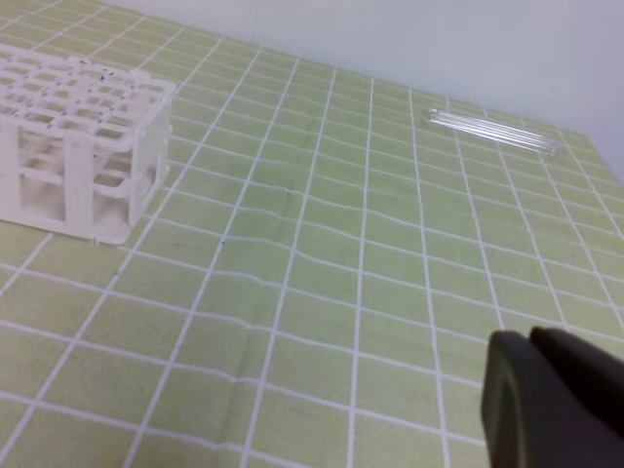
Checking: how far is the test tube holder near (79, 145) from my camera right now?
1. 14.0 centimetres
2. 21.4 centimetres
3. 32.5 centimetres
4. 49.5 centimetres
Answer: 3. 32.5 centimetres
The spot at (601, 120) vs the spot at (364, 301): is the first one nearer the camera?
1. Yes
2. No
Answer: 2. No
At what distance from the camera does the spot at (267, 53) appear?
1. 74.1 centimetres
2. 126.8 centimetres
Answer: 1. 74.1 centimetres
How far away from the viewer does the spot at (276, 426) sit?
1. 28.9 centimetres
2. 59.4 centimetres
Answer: 1. 28.9 centimetres
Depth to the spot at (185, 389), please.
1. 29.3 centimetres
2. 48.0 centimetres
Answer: 1. 29.3 centimetres
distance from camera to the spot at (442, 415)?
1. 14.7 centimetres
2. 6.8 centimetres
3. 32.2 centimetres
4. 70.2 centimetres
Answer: 3. 32.2 centimetres
